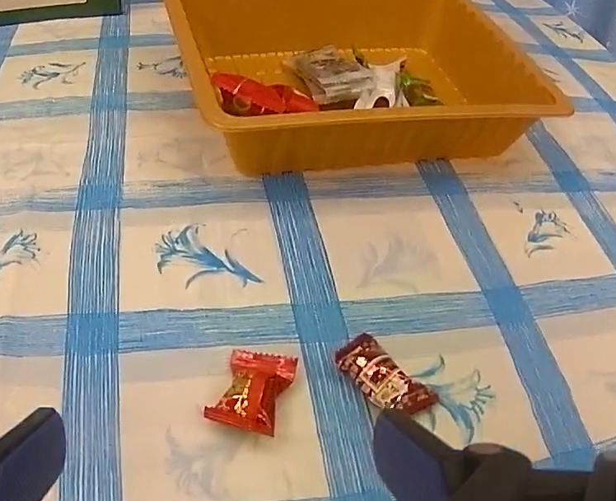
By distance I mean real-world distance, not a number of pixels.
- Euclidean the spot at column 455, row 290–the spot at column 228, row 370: 14.4 centimeters
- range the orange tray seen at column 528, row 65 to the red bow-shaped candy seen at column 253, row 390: 34.0 centimeters
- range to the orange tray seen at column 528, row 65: 44.9 centimeters
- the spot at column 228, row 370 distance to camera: 29.8 centimeters
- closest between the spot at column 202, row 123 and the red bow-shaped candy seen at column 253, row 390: the red bow-shaped candy seen at column 253, row 390
